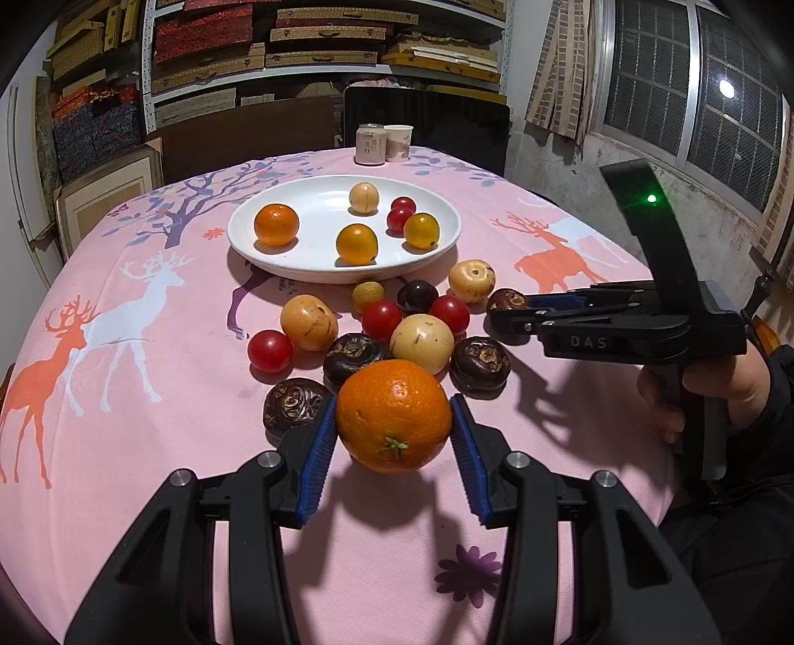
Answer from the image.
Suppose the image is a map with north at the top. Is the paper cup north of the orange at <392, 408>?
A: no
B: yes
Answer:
B: yes
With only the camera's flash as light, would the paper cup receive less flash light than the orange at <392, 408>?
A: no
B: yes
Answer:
B: yes
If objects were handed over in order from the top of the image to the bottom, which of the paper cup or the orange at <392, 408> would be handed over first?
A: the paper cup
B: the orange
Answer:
A: the paper cup
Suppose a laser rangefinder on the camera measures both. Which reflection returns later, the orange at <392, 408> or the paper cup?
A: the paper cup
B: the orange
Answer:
A: the paper cup
